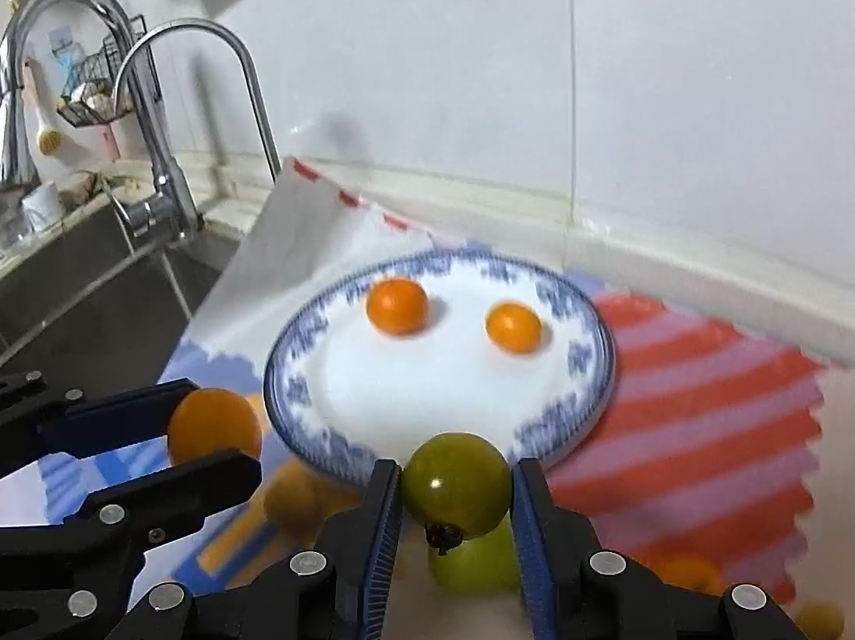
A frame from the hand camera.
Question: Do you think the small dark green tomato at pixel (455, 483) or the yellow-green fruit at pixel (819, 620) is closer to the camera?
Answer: the small dark green tomato

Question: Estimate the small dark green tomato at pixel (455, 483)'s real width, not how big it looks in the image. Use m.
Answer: approx. 0.026 m

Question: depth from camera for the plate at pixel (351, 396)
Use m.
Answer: approx. 0.285 m

